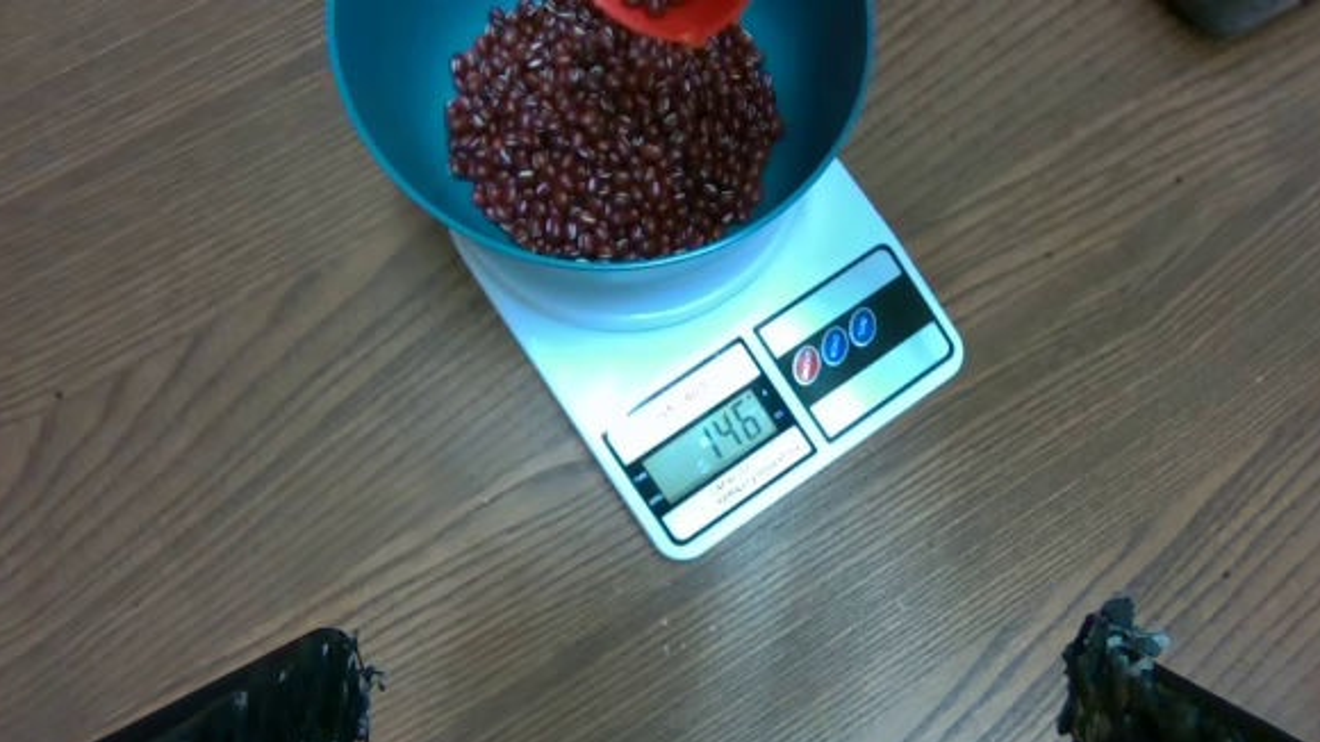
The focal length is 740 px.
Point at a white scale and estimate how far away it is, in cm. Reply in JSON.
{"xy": [729, 363], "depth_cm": 29.3}
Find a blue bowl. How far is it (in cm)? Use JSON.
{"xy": [394, 37], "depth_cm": 24.4}
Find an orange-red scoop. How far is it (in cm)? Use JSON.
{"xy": [693, 33], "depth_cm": 19.7}
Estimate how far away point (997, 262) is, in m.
0.331
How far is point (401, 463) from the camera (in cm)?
29.9
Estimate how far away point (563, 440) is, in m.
0.305
